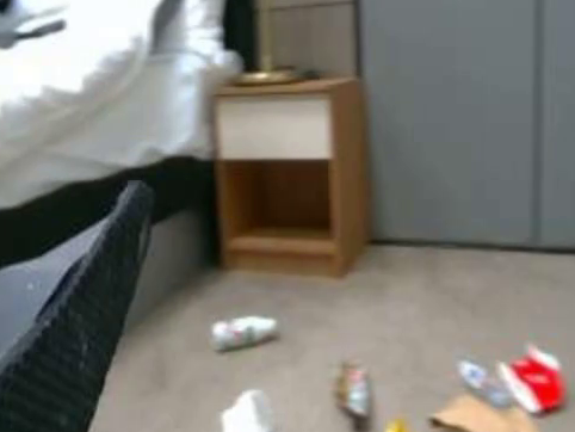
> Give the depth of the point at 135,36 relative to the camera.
1.43m.
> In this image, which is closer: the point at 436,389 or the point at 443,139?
The point at 436,389.
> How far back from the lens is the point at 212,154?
1.75m.
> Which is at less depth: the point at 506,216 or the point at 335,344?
The point at 335,344.
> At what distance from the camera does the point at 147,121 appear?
1.48m.
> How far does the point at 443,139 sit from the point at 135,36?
0.92m.
